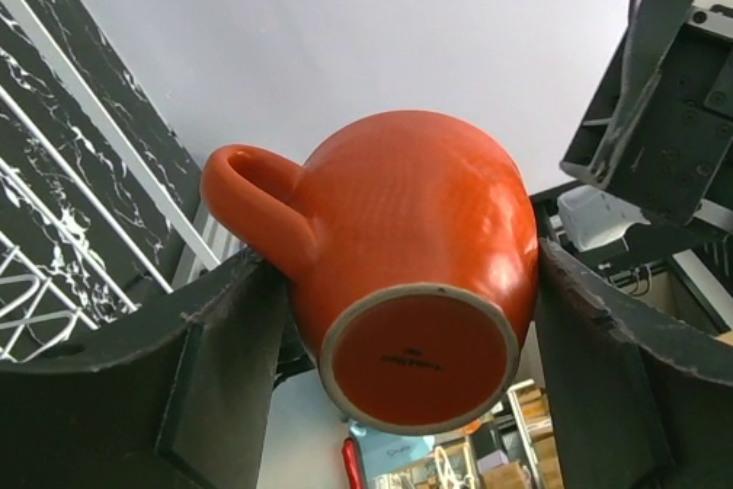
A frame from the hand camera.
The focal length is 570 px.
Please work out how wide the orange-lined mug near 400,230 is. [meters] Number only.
0.059
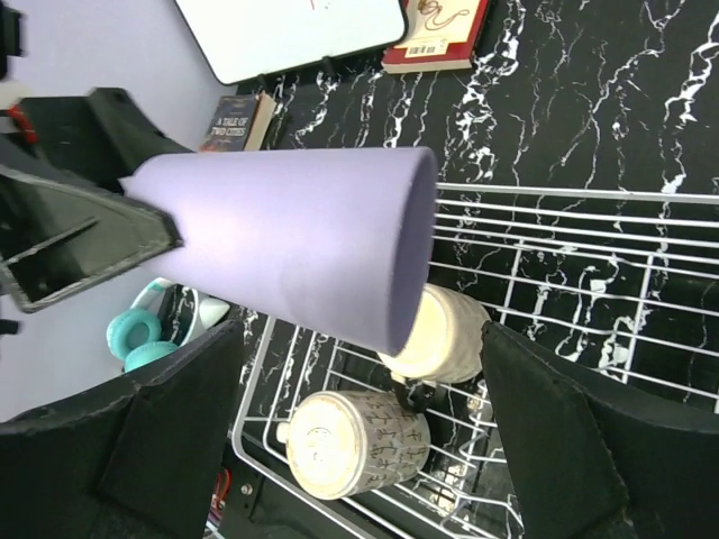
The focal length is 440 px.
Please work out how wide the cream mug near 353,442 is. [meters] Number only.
0.082
